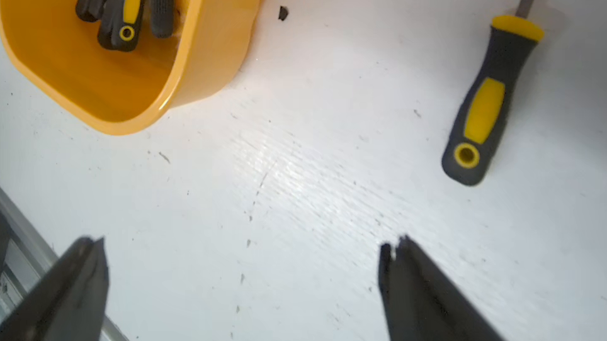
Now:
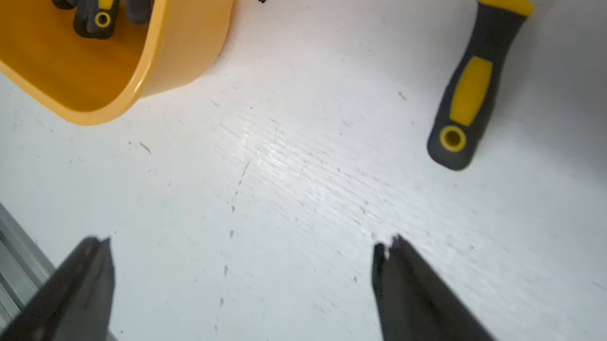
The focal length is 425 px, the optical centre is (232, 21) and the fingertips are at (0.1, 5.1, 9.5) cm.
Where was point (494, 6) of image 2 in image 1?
[506, 31]
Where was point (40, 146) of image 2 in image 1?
[60, 153]
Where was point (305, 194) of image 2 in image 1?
[322, 206]
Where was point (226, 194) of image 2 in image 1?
[244, 204]
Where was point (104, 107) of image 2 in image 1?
[133, 118]
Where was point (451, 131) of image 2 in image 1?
[465, 148]
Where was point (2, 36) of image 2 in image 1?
[30, 46]
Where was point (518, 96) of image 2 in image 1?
[530, 114]
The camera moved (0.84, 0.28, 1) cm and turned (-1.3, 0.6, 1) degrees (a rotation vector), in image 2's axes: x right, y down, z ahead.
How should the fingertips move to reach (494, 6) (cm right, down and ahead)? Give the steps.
In image 1: (506, 31)
Lens distortion: small, but non-square pixels can throw off triangulation
Depth ≈ 14.2 cm
Right of the camera = (x − centre x) × depth / focal length = (494 − 232) × 14.2 / 425 = 8.8 cm
Down from the camera = (y − centre y) × depth / focal length = (6 − 21) × 14.2 / 425 = -0.5 cm
Offset = (right, down, depth) − fingertips = (8.8, -0.5, 14.2) − (0.1, 5.1, 9.5) = (8.7, -5.6, 4.7) cm
Is that point where the fingertips would close? no
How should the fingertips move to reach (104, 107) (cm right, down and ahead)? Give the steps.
In image 1: (133, 118)
Lens distortion: small
Corrected for the turn = (133, 118) rotated by (1.3, -0.6, -1) degrees = (130, 110)
Disparity in x = 130 − 104 = 26 px
Pixels from centre = 130 − 232 = -102 px
Depth = (focal length × move right − pixels from centre × move ahead) / disparity = (425 × 0.84 − (-102) × 1) / 26 = (357 − (-102)) / 26 = 459 / 26 = 17.7 cm
Right of the camera ≈ -5.4 cm
Down from the camera ≈ 3.4 cm
Offset = (right, down, depth) − fingertips = (-5.4, 3.4, 17.7) − (0.1, 5.1, 9.5) = (-5.5, -1.7, 8.2) cm
Is that point where the fingertips would close? no
